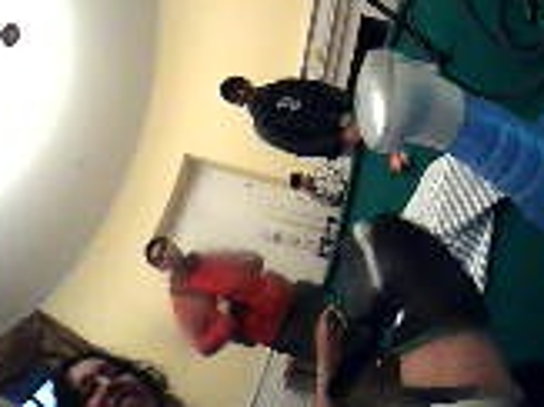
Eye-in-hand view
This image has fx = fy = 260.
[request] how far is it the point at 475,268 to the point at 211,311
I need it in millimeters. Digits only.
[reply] 1290
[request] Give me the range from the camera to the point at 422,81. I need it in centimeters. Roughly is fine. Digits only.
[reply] 11
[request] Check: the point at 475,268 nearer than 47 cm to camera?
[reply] Yes.
